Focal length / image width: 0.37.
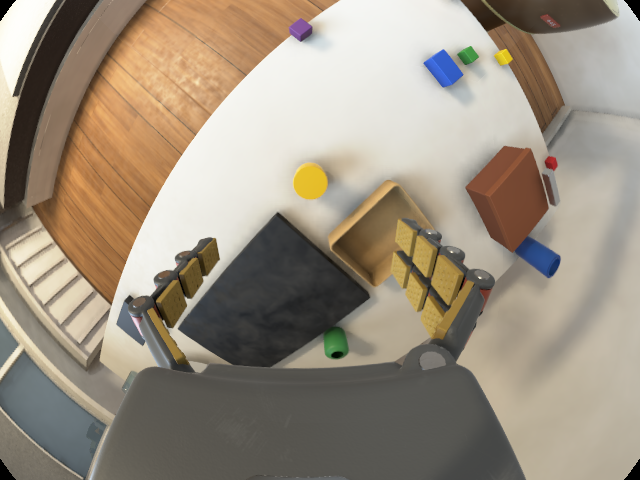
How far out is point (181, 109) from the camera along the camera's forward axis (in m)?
0.92

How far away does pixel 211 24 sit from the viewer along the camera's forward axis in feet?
2.42

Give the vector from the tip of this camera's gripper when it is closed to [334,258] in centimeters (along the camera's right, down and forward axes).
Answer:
(3.9, 3.1, 29.0)

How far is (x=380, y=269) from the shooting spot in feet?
1.50

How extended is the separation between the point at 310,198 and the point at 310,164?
0.179ft

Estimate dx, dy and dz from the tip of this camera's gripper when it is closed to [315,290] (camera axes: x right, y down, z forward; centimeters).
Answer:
(0.1, 9.6, 29.3)

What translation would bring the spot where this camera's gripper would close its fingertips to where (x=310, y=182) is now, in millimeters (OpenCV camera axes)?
(-4, -89, 167)

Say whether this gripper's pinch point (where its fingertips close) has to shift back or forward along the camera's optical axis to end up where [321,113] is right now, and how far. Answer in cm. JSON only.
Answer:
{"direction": "forward", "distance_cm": 18.2}

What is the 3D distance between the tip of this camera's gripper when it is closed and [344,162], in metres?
0.26

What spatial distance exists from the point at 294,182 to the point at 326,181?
0.05m

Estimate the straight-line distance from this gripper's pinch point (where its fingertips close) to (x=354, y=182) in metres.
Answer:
0.27

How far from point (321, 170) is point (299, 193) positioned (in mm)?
47

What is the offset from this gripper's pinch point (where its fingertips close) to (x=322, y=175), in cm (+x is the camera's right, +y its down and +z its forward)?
(1.4, -9.9, 16.4)

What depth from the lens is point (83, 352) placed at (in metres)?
0.89

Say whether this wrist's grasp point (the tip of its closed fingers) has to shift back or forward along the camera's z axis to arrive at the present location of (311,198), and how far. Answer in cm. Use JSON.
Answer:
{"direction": "forward", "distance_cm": 17.7}

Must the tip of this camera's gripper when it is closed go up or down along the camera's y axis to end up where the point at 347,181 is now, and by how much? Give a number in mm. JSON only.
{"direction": "up", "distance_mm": 108}

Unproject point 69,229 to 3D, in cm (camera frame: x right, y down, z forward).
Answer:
(-203.6, -8.5, 110.7)

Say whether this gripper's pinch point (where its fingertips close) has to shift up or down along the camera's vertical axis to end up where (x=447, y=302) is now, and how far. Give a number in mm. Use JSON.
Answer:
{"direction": "down", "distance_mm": 25}

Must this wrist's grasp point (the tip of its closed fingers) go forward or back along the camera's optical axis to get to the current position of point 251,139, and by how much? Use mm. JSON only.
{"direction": "forward", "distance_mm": 193}

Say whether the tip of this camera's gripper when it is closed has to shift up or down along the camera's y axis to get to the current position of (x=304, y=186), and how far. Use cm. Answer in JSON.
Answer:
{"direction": "up", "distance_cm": 8.4}
